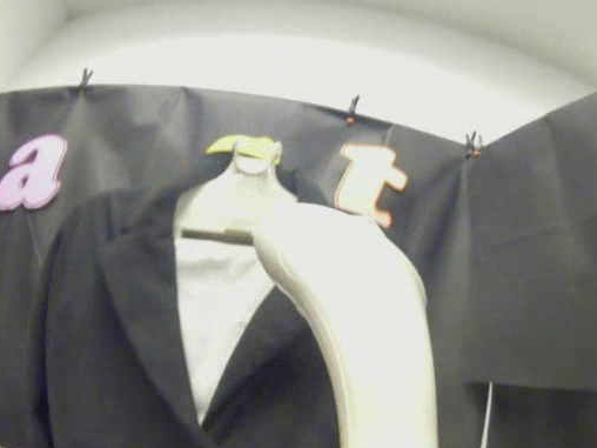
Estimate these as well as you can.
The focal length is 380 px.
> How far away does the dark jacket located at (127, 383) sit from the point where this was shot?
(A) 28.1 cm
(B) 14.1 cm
A
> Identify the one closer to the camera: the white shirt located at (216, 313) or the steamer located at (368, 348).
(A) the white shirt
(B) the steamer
B
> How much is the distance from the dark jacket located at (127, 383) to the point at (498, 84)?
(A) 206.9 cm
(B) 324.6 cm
A
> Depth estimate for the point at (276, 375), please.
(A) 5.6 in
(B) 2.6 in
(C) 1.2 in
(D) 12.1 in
D
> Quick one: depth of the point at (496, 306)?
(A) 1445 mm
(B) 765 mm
B
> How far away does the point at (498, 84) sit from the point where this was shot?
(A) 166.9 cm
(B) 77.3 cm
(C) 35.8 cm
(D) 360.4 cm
A
